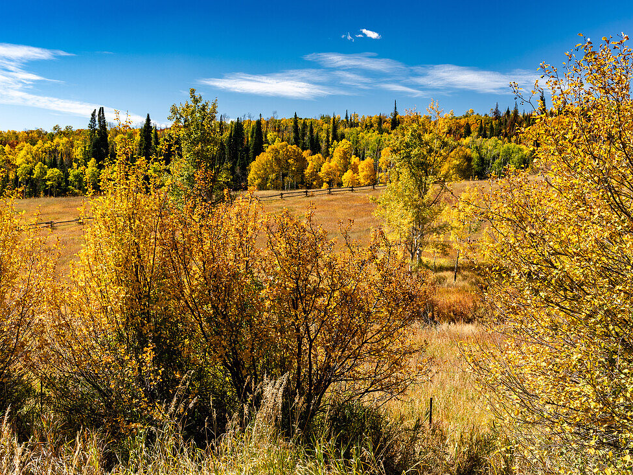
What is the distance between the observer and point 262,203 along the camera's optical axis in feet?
25.3

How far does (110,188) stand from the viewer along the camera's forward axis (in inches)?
308

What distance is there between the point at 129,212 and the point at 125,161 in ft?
4.19

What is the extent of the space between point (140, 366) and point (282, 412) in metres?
2.68

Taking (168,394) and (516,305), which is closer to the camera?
(516,305)

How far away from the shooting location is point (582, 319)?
4.38 m

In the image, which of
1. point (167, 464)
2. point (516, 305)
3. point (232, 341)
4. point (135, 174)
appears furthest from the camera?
point (135, 174)

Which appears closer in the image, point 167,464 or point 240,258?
point 167,464

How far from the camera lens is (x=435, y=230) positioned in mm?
21097

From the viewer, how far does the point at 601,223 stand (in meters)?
4.27

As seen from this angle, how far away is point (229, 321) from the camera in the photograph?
6.61 m

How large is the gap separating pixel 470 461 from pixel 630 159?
4.61 m

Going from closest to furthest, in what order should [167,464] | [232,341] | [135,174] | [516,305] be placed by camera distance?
1. [167,464]
2. [516,305]
3. [232,341]
4. [135,174]

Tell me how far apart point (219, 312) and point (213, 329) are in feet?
0.97

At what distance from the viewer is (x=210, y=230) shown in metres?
6.97

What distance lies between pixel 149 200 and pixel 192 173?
1143 cm

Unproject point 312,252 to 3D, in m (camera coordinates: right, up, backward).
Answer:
(-0.06, -0.25, -6.59)

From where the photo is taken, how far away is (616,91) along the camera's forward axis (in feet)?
14.5

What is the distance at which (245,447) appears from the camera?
14.0 feet

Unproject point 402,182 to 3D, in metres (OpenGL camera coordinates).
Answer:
(4.43, 2.85, -20.63)

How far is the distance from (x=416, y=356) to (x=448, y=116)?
14.6m

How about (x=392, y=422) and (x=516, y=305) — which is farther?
(x=392, y=422)

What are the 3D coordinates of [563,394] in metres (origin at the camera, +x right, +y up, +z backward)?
(2.74, -1.74, -4.37)
